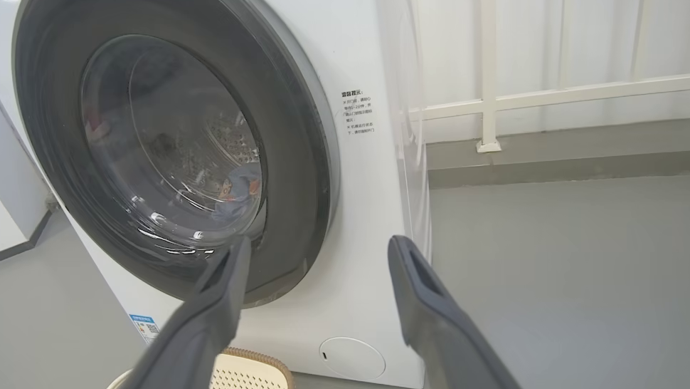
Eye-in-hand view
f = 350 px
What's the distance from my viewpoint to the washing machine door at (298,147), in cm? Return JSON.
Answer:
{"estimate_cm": 33.8}
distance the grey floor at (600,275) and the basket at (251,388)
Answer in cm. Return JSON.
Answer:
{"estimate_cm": 65.5}
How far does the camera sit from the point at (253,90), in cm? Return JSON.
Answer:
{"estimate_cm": 33.4}
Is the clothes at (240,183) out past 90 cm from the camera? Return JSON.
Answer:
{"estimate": false}
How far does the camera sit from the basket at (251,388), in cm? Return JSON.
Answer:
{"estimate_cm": 51.6}
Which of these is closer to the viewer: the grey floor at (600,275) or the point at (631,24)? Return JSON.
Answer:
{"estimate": "grey floor at (600,275)"}
